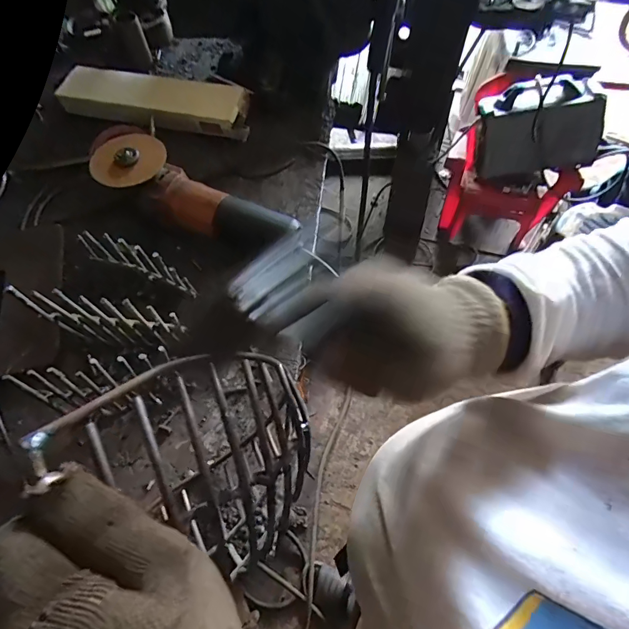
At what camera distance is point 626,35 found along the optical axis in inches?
76.67

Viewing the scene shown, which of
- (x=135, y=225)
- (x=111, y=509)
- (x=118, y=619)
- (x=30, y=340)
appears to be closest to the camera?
(x=118, y=619)

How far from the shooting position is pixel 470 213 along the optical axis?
4.993 ft

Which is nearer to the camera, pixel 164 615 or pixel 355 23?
pixel 164 615

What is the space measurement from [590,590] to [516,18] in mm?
1353

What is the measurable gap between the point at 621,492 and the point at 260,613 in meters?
1.161

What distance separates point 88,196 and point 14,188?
120 millimetres

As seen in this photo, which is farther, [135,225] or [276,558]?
[276,558]

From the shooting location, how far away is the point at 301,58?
0.629m

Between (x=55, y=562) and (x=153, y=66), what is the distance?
837 millimetres

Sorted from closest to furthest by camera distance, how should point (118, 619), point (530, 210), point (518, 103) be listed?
point (118, 619) < point (518, 103) < point (530, 210)

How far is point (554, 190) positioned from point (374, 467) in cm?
146.2

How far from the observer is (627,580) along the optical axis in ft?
0.512

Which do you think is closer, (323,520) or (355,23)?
(355,23)

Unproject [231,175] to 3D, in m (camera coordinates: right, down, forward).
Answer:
(-0.125, -0.209, 0.599)

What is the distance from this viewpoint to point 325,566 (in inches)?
43.13

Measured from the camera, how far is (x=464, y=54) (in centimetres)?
135.5

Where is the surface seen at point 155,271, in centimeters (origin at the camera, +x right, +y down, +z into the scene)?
(-18.3, -5.0, 46.0)

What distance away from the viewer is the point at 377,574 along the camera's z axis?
11.18 inches

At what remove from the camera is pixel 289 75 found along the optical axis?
64.0 centimetres

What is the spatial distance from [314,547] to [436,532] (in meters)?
1.035

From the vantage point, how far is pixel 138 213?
56.1cm

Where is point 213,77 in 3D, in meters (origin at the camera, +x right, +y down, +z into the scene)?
(-0.184, -0.431, 0.724)
